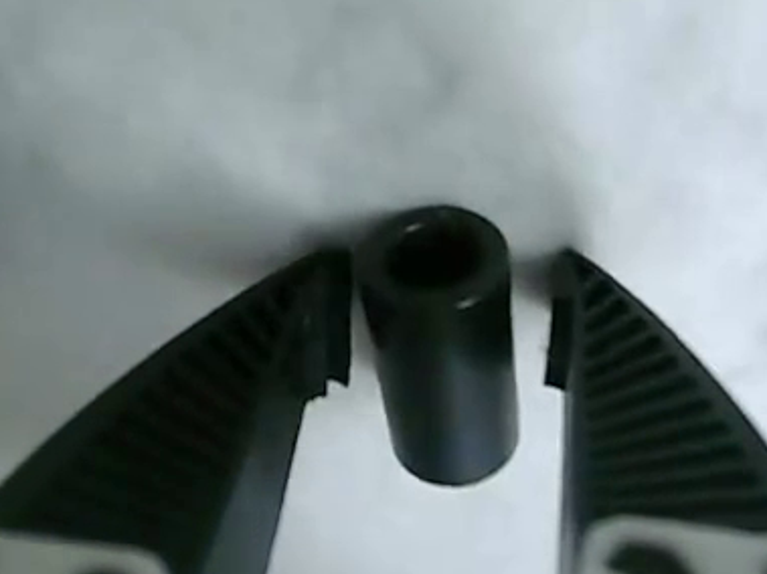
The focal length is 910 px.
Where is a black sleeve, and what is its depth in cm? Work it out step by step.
Pixel: (442, 370)
Edges: (377, 362), (512, 331)
Span in pixels = √((512 − 377)² + (362 − 331)²) = 139 px
Real span ≈ 1.8 cm
Depth = focal length × real span / span in pixels = 910 × 1.8 / 139 = 11.8 cm
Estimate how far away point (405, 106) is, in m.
0.106
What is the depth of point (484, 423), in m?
0.127
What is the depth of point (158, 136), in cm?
10.7
